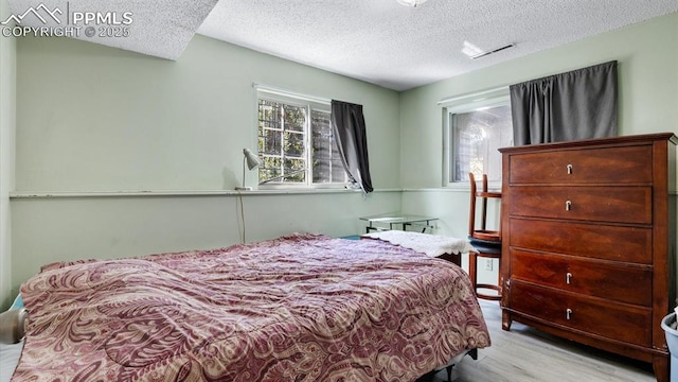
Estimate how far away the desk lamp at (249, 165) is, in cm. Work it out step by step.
Edges: (247, 148), (240, 191)
True size ≈ 37.1 cm
Size in pixels = sqrt((247 - 240)^2 + (191 - 148)^2) = 44 px
Focal length ≈ 310 px
Distance from the camera = focal length * true size / size in pixels = 310 * 37.1 / 44 = 261.4 cm
